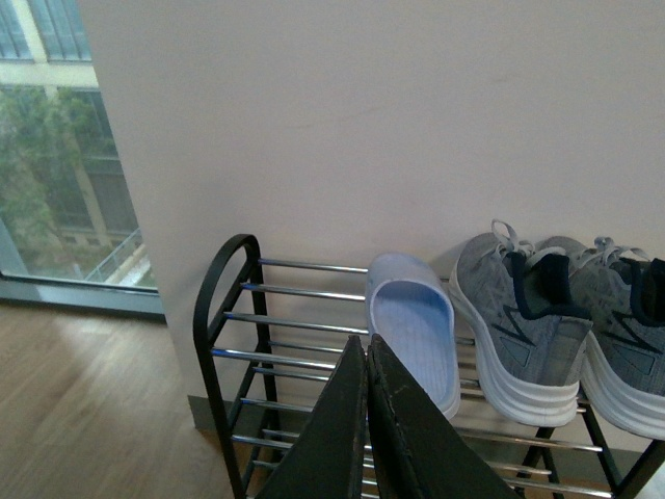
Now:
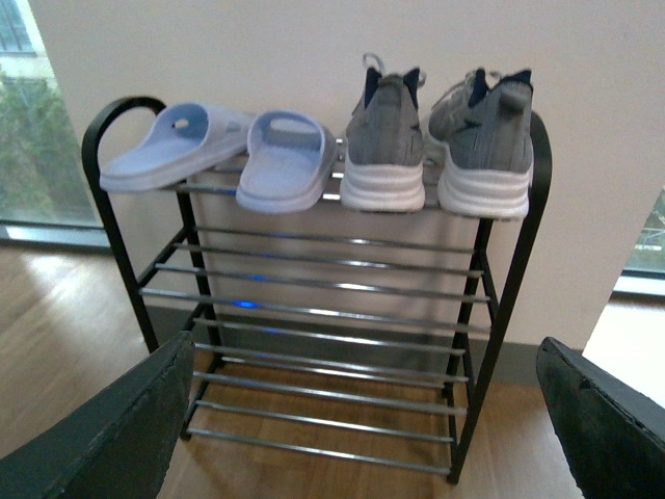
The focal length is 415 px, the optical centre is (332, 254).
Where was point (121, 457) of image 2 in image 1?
on the gripper
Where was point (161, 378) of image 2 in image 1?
on the gripper
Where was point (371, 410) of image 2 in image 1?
hidden
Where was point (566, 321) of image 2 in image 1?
hidden
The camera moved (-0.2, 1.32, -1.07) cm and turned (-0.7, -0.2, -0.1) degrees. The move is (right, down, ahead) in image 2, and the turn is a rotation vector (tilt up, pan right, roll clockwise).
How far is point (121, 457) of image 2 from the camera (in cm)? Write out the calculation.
Same point in image 1: it moves with the camera, so can't triangulate
Depth ≈ 7.0 cm
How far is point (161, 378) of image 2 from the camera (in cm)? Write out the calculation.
Same point in image 1: it moves with the camera, so can't triangulate
Depth ≈ 8.1 cm
